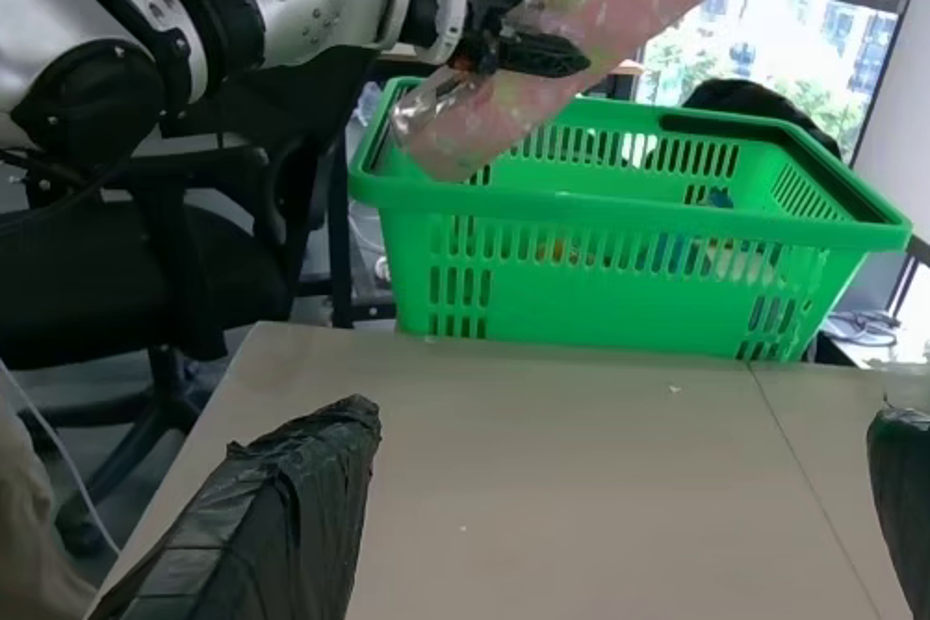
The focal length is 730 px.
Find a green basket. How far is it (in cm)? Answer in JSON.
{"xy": [589, 240], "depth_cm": 53.4}
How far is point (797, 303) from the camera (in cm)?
58.3
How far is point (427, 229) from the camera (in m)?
0.518
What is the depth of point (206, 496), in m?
0.070
